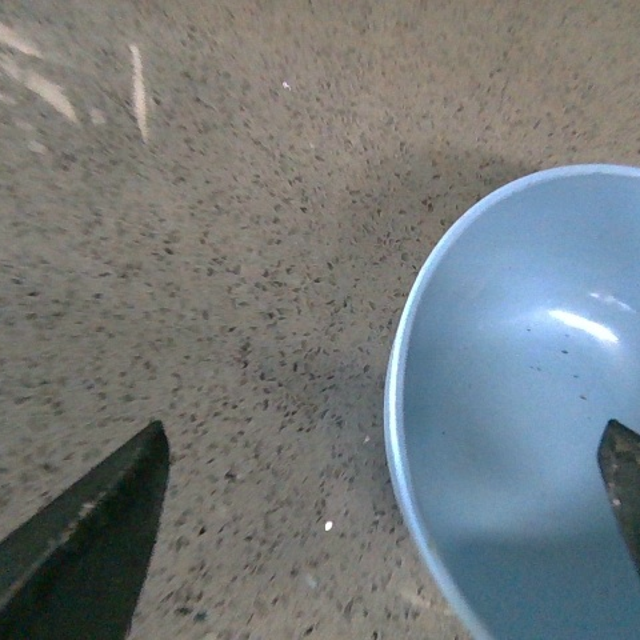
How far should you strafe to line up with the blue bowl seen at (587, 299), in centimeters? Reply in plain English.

Best guess: 7.7 centimeters to the right.

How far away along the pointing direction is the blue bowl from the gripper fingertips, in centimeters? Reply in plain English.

About 8.1 centimeters.

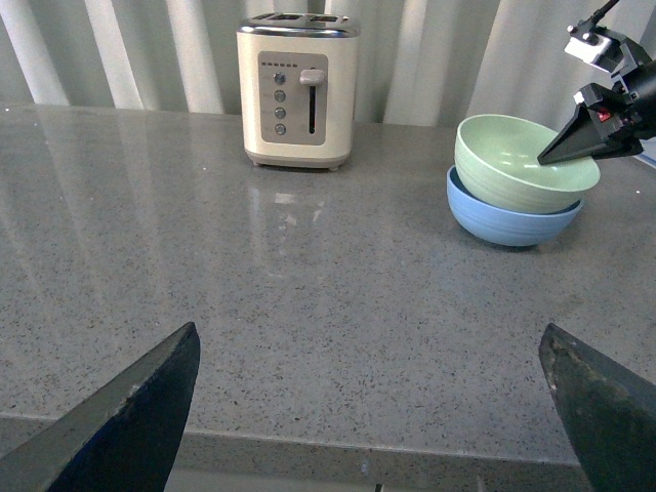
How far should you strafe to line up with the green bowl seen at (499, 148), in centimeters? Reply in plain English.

Best guess: 18.4 centimeters to the right.

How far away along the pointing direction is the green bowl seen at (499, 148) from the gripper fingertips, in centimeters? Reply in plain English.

About 37.6 centimeters.

